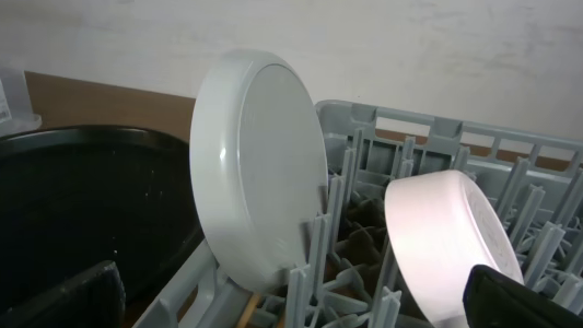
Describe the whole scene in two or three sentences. Two pale, round dishes stand on their sides in a grey plastic rack with upright prongs. To the left is a large, round, black item, and behind everything are a brown surface and a pale wall. Dark gripper fingertips show at the lower left and lower right.
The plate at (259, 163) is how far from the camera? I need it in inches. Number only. 8.8
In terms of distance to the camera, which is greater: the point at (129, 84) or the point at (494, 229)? point at (129, 84)
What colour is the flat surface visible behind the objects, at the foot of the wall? Brown
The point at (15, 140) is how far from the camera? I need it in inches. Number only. 18.5
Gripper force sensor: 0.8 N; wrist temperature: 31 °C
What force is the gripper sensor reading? The gripper force sensor reads 0.8 N.
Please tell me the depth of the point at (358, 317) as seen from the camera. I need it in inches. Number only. 10.3
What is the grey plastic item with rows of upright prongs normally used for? Holding dishes while they dry
